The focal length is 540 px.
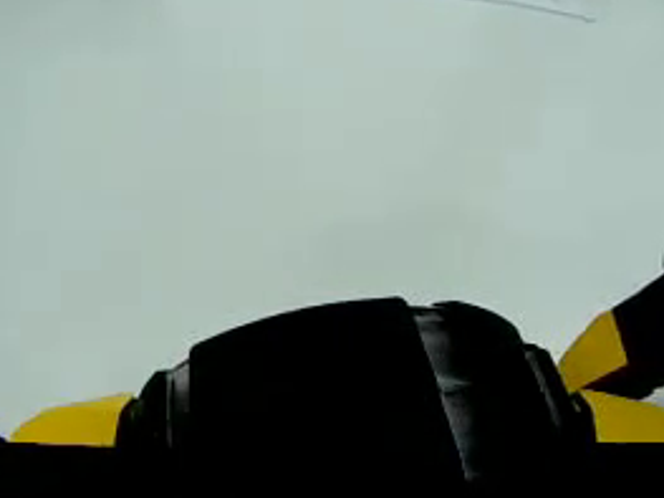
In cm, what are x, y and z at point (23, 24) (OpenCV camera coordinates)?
(-20.6, -13.7, 28.6)

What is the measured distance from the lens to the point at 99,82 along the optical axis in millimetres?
258

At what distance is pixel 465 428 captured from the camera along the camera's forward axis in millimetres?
74

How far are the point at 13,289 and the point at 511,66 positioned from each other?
347 millimetres

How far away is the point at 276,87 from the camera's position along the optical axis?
28.3 centimetres

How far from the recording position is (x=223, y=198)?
0.220 m

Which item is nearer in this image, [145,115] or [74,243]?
[74,243]

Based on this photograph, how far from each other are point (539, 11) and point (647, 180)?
272mm

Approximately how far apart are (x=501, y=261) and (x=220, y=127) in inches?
5.69

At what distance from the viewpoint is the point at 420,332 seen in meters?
0.081

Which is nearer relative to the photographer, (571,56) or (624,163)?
(624,163)

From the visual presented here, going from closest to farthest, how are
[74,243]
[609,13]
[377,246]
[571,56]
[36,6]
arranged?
[74,243], [377,246], [36,6], [571,56], [609,13]

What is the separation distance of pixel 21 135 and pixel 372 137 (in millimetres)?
176

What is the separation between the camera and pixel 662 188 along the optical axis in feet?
0.943

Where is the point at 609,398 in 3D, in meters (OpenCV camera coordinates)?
(0.055, 0.032, 0.095)

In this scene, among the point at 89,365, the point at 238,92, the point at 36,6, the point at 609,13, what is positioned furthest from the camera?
the point at 609,13

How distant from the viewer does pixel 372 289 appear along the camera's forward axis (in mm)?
202

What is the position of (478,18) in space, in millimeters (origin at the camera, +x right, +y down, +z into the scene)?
(126, -197, 419)

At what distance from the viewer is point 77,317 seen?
0.551ft

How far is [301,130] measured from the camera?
26.1cm

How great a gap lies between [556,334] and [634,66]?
1.196ft

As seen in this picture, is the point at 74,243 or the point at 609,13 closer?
the point at 74,243

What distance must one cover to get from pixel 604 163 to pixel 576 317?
134 mm
